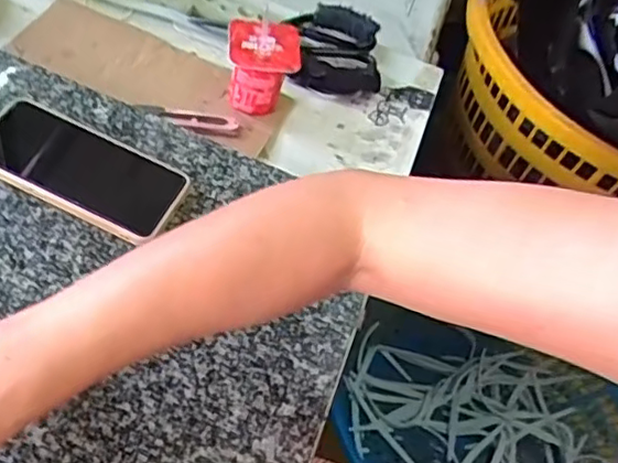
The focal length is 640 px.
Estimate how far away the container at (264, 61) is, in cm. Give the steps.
Edges: (260, 20), (260, 116)
Real size ≈ 8.8 cm
Size in the image = 116 − 20 = 96 px
Depth = focal length × real size ÷ size in the image = 640 × 8.8 ÷ 96 = 58.7 cm
